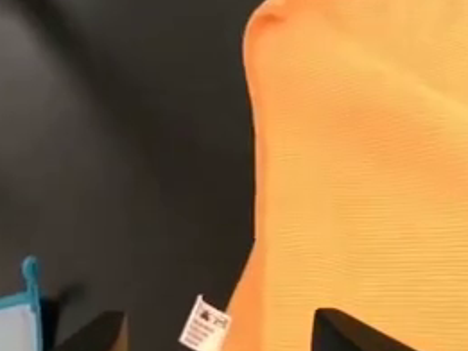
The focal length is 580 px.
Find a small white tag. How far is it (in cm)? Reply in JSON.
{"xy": [205, 328], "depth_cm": 25.7}
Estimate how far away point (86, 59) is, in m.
0.386
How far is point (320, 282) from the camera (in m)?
0.239
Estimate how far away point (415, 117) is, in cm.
24.4
